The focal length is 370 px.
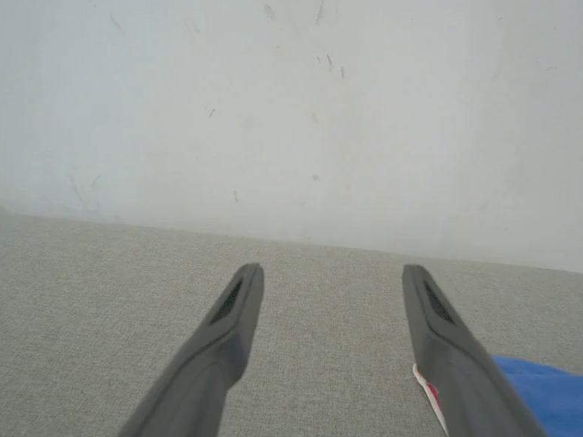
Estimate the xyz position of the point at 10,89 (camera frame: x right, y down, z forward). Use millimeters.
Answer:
(-411, -189, 579)

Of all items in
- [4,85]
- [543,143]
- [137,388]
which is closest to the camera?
[137,388]

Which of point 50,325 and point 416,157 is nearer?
point 50,325

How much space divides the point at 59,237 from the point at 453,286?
1.499 feet

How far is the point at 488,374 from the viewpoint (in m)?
0.07

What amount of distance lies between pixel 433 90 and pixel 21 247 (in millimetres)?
529

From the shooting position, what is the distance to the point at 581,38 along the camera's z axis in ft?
1.39

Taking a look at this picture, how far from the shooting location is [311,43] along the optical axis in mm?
480

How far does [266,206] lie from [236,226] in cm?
6.7

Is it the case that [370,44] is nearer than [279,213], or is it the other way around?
[370,44]

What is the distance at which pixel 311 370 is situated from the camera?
0.28 meters

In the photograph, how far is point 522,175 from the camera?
0.51 m

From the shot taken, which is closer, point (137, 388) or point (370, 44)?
point (137, 388)

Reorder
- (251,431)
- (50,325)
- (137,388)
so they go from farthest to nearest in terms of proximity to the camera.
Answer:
1. (50,325)
2. (137,388)
3. (251,431)

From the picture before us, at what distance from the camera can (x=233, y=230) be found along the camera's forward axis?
63.8cm

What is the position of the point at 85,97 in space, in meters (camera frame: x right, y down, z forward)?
(-0.295, -0.174, 0.566)

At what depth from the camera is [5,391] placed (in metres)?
0.25

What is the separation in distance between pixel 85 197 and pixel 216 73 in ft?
1.05

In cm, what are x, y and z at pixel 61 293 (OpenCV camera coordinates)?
(-20.3, 6.7, 34.6)

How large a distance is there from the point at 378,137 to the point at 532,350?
336mm

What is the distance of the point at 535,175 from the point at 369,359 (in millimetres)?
415

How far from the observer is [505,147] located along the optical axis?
1.640ft

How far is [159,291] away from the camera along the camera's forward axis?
0.35m
